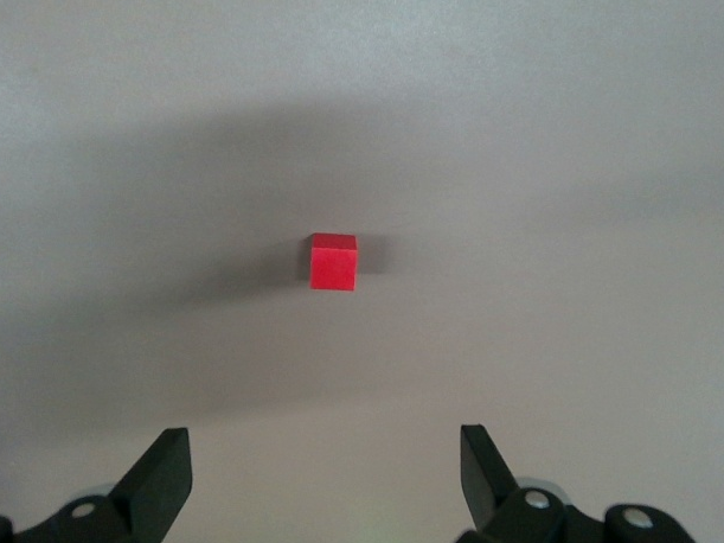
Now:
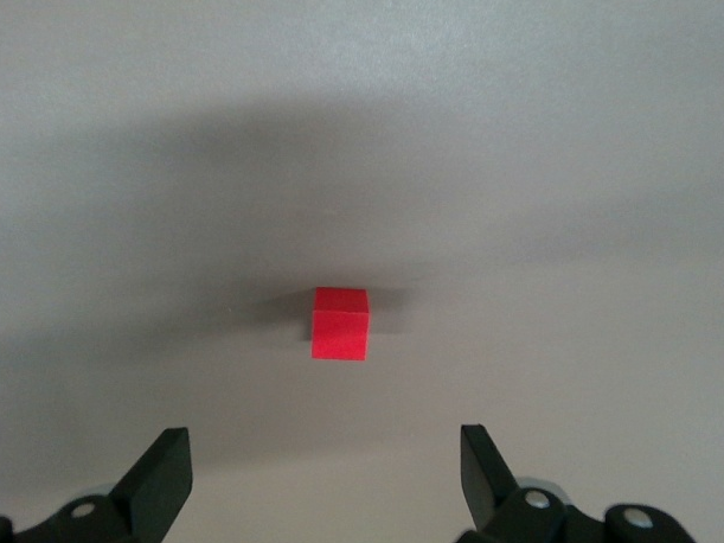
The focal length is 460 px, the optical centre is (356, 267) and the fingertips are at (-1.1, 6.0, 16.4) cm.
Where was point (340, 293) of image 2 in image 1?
[332, 237]
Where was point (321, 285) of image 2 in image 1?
[315, 231]
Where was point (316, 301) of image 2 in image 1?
[312, 242]
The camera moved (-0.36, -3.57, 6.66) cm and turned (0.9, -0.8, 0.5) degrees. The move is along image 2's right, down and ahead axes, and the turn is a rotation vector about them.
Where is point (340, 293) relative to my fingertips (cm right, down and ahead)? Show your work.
Same point in image 1: (332, 237)
Lens distortion: small
With the camera's turn undone = (332, 237) rotated by (-0.9, 0.8, -0.5) degrees = (338, 244)
Parallax in y = 244 - 293 = -49 px
Pixels from centre = 244 - 267 = -23 px
Depth = (focal length * move down - pixels from centre * move ahead) / parallax = (460 * (-3.57) - (-23) * 6.66) / (-49) = (-1642.2 - (-153.18)) / (-49) = -1489.02 / (-49) = 30.4 cm
Right of the camera = (x - centre x) * depth / focal length = (340 - 356) * 30.4 / 460 = -1.1 cm
Down from the camera = (y - centre y) * depth / focal length = (293 - 267) * 30.4 / 460 = 1.7 cm
From the fingertips = (right, down, depth) - fingertips = (-1.1, 1.7, 30.4) - (-1.1, 6.0, 16.4) = (0.0, -4.3, 14.0) cm
Between the fingers? no
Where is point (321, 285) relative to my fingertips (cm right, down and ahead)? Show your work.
Same point in image 1: (315, 231)
Lens distortion: small
With the camera's turn undone = (315, 231) rotated by (-0.9, 0.8, -0.5) degrees = (321, 239)
Parallax in y = 239 - 285 = -46 px
Pixels from centre = 239 - 267 = -28 px
Depth = (focal length * move down - pixels from centre * move ahead) / parallax = (460 * (-3.57) - (-28) * 6.66) / (-46) = (-1642.2 - (-186.48)) / (-46) = -1455.72 / (-46) = 31.6 cm
Right of the camera = (x - centre x) * depth / focal length = (321 - 356) * 31.6 / 460 = -2.4 cm
Down from the camera = (y - centre y) * depth / focal length = (285 - 267) * 31.6 / 460 = 1.2 cm
From the fingertips = (right, down, depth) - fingertips = (-2.4, 1.2, 31.6) - (-1.1, 6.0, 16.4) = (-1.3, -4.8, 15.2) cm
Between the fingers? no
